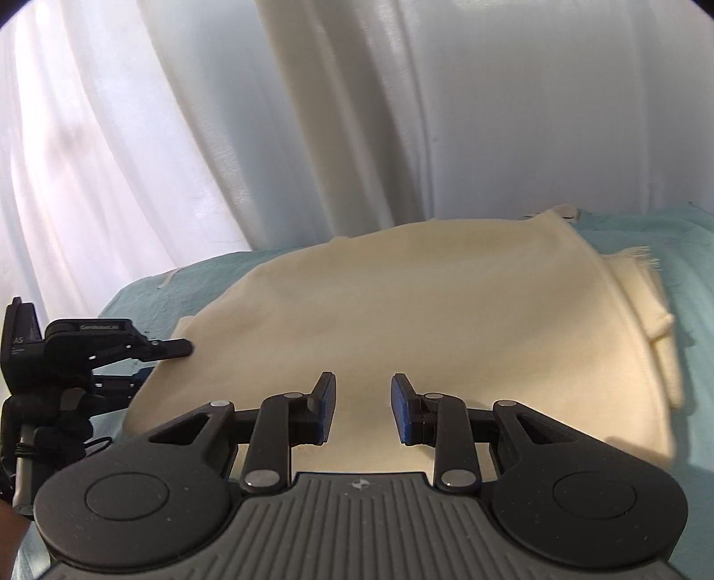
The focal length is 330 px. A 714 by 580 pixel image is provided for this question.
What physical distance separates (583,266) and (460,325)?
4.23 inches

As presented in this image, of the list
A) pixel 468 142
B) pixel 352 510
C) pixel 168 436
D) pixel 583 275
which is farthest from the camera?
pixel 468 142

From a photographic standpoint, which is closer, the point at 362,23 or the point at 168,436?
the point at 168,436

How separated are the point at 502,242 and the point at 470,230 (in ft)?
0.124

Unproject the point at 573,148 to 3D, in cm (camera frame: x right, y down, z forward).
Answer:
(28.9, -20.9, 34.5)

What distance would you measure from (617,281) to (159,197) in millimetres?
695

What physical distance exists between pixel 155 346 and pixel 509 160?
0.469 m

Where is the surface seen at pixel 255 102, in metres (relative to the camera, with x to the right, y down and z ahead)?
(-0.145, -0.280, 0.389)

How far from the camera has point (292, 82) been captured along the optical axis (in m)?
0.325

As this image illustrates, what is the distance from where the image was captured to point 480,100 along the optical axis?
1.130ft

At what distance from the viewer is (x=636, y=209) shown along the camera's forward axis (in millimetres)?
358

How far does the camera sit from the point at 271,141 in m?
0.429

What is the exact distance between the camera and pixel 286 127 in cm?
40.8

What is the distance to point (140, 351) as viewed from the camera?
25.1 centimetres

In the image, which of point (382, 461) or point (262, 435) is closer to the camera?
point (262, 435)

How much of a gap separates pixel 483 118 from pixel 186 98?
0.430 m

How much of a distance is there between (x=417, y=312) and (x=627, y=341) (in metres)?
0.156

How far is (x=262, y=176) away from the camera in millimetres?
472

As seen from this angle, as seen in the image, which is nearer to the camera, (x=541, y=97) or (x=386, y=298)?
(x=386, y=298)

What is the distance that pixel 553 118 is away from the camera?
32.9cm

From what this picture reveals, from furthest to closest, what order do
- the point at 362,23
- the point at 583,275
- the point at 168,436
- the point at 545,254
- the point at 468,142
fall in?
the point at 468,142 → the point at 362,23 → the point at 545,254 → the point at 583,275 → the point at 168,436

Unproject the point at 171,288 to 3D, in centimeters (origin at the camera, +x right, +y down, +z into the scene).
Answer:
(-32.1, -2.5, 50.4)

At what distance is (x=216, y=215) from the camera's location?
21.71 inches
